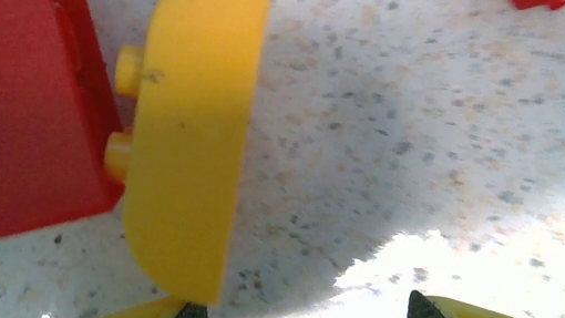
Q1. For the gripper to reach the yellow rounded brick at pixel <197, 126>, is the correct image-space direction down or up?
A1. Up.

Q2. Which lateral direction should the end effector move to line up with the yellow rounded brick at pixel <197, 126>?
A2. Left.

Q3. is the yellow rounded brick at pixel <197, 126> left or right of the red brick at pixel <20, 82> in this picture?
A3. Right.

